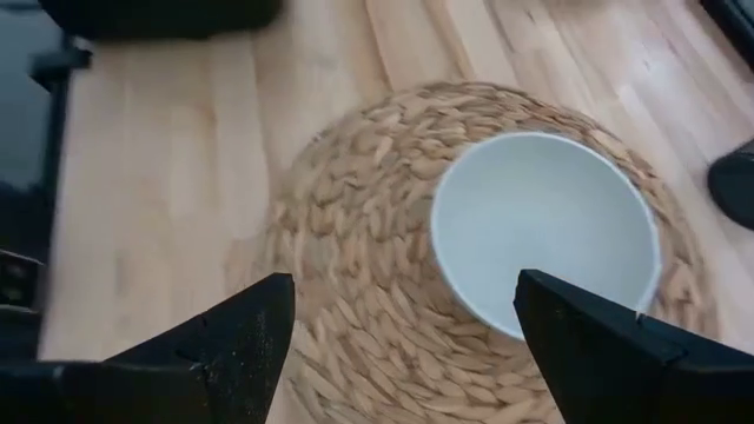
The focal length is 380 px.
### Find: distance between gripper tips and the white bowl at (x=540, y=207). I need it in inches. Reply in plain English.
I'd put it at 9.3 inches.

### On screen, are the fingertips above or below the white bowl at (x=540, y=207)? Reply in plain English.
In the photo, the fingertips are below the white bowl at (x=540, y=207).

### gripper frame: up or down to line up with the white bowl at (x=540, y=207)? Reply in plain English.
Move down.

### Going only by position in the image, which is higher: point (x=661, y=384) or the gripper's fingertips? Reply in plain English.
In the image, the gripper's fingertips appear higher than point (x=661, y=384).

